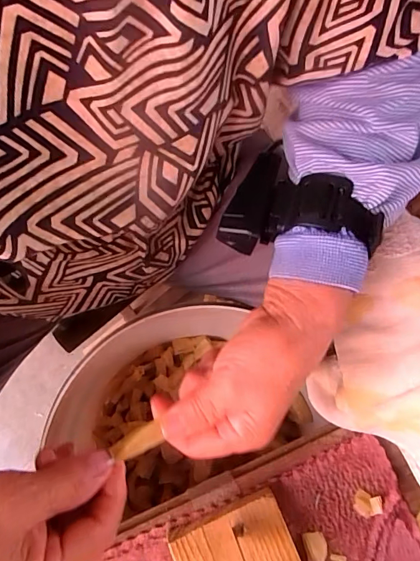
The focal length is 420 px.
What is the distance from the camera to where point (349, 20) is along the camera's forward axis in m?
0.235

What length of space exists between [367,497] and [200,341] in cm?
26.5

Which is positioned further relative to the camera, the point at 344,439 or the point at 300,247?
the point at 344,439

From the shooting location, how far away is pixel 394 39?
0.245 metres

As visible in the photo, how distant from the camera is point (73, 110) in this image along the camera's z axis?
0.710 ft

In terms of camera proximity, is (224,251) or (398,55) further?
(224,251)

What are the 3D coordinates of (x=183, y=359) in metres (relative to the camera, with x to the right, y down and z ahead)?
(-0.035, 0.103, 0.542)

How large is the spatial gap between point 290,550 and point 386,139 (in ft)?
0.994

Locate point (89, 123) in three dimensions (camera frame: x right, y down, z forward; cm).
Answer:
(-6.3, -8.1, 22.3)

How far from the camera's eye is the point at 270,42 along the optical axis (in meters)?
0.235

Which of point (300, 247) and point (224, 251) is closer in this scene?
point (300, 247)

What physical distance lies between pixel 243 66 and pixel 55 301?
22.8 centimetres

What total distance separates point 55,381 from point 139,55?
553 millimetres

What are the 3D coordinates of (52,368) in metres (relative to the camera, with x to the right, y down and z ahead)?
(-0.249, 0.139, 0.647)

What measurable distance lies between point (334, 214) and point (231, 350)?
0.106m

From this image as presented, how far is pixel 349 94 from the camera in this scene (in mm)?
267

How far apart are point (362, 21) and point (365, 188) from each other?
0.287 ft

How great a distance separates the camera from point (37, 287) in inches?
12.96

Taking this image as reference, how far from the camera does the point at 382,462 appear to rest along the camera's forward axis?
0.349 metres

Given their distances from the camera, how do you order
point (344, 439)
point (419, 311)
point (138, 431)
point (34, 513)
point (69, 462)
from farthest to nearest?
point (344, 439) > point (419, 311) > point (138, 431) > point (69, 462) > point (34, 513)

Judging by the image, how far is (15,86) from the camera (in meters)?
0.195

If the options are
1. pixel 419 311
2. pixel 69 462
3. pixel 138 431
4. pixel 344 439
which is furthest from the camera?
pixel 344 439

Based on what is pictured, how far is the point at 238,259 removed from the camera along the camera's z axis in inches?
15.13
